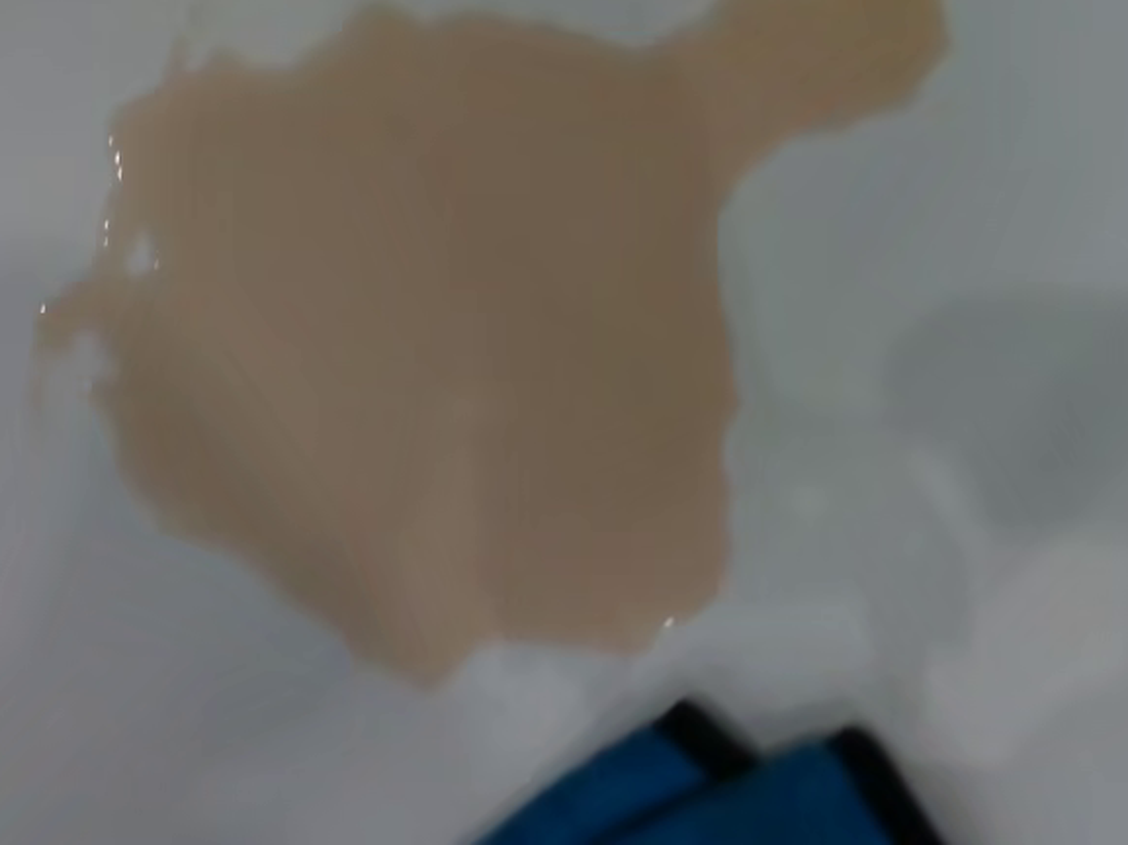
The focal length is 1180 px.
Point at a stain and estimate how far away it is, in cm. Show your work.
Pixel: (434, 319)
Edge pixels: (461, 19), (583, 645)
Size in the image = sqrt((583 - 461)^2 + (645 - 19)^2) = 638 px
Physical size ≈ 13.3 cm
Distance from the camera = focal length * physical size / size in the image = 1180 * 13.3 / 638 = 24.6 cm
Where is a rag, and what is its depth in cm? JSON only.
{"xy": [708, 789], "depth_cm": 23.1}
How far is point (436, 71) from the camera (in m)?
0.251
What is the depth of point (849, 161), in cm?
25.3
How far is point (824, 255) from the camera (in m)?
0.250
